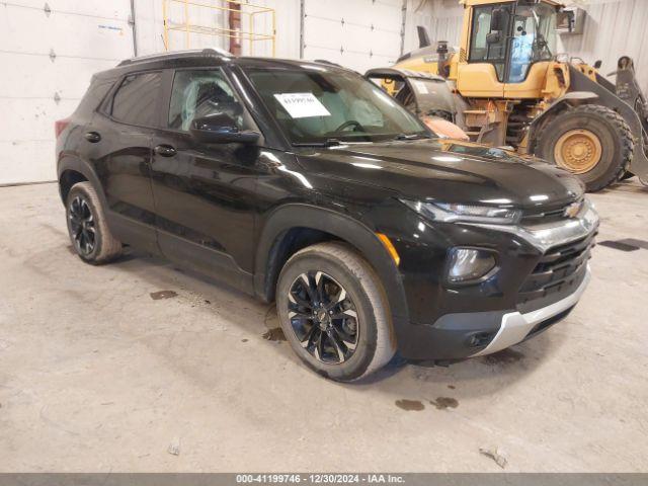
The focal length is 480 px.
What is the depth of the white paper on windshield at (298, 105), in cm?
263.1
